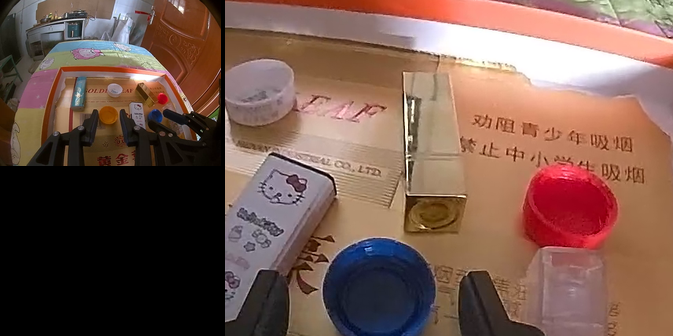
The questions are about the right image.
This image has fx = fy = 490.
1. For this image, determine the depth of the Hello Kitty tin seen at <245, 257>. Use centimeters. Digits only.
13.5
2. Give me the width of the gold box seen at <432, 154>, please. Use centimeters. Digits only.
1.8
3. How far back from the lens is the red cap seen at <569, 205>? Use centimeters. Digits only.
14.9
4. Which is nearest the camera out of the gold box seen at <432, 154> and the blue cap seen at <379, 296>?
blue cap
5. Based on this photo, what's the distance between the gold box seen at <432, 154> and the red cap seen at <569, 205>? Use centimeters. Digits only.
4.8
